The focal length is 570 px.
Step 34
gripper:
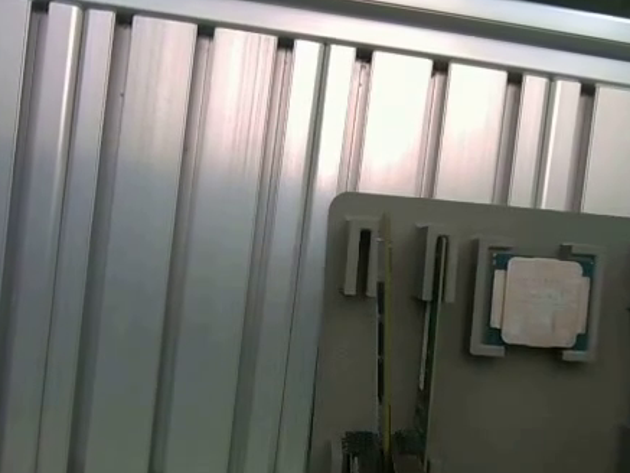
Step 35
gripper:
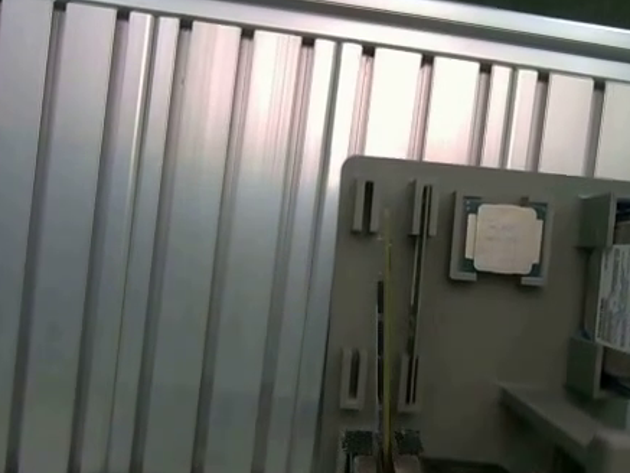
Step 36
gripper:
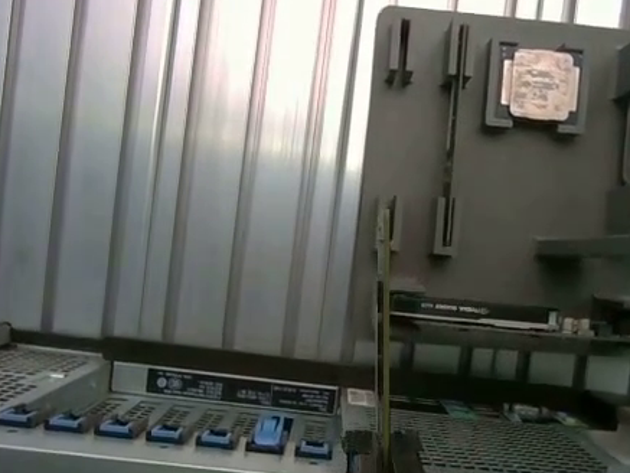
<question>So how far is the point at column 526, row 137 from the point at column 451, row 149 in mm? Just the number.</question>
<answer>52</answer>
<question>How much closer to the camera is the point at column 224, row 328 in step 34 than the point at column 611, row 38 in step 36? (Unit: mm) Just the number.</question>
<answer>75</answer>
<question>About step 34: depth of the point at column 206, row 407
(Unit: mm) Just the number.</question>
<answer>288</answer>
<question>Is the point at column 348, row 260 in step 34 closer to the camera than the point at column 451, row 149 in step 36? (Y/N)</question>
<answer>Y</answer>
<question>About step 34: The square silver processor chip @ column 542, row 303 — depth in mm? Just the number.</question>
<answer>268</answer>
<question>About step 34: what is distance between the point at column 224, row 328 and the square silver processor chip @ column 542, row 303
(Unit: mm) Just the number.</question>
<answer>159</answer>
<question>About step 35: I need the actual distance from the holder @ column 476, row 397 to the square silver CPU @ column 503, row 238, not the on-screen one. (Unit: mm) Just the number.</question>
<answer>105</answer>
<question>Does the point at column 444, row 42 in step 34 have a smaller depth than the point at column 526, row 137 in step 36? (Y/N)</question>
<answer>Y</answer>
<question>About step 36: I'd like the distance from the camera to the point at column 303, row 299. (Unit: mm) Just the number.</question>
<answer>374</answer>
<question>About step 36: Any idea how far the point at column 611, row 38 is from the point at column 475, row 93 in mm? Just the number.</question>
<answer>100</answer>
